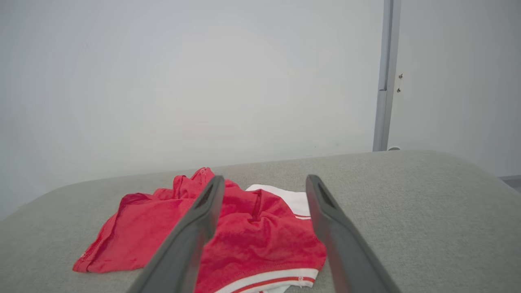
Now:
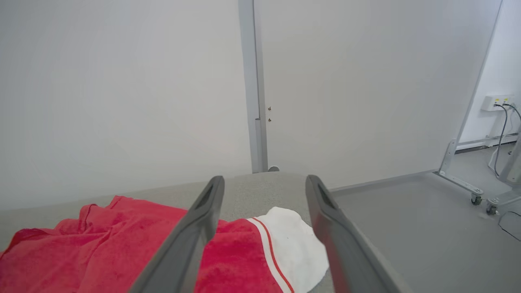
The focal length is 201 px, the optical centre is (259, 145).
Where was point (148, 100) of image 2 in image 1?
[271, 70]
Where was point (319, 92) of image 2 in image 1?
[470, 53]
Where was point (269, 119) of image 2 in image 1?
[398, 90]
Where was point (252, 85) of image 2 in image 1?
[382, 47]
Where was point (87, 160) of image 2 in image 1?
[215, 129]
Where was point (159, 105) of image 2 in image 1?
[281, 74]
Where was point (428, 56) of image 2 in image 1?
out of view
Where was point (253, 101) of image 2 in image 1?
[380, 67]
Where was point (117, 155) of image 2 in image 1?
[239, 126]
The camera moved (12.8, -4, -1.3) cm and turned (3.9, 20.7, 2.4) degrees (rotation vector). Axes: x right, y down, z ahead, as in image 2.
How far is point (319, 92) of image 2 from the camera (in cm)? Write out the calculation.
In image 1: (470, 53)
Lens distortion: too large to triangulate
Depth ≈ 69.7 cm
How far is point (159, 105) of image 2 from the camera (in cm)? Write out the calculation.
In image 1: (281, 74)
Lens distortion: small
Corrected for the turn = (281, 74) rotated by (-3.9, -20.7, -2.4) degrees = (205, 88)
Parallax in x = 205 − 159 = 46 px
Pixels from centre = 205 − 259 = -54 px
Depth = (focal length × move right − pixels from centre × move ahead) ÷ parallax = (201 × 12.8 − (-54) × (-1.3)) ÷ 46 = (2572.8 − 70.2) ÷ 46 = 2502.6 ÷ 46 = 54.4 cm
